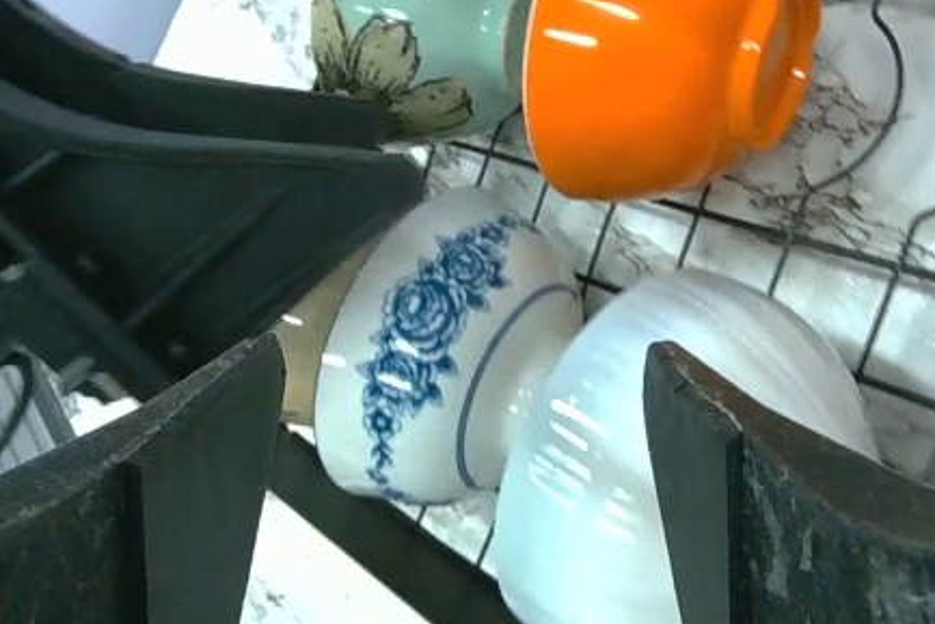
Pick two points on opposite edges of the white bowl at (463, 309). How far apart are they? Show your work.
Real size ≈ 10.3 cm
Edge pixels: (368, 493), (512, 215)
Size in the image = sqrt((512 - 368)^2 + (493 - 215)^2) = 313 px
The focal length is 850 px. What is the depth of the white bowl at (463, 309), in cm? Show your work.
Depth = focal length * real size / size in the image = 850 * 10.3 / 313 = 28.0 cm
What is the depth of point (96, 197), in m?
0.188
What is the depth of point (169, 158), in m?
0.187
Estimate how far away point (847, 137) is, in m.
0.298
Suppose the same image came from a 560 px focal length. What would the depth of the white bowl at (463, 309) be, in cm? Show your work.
Depth = focal length * real size / size in the image = 560 * 10.3 / 313 = 18.4 cm
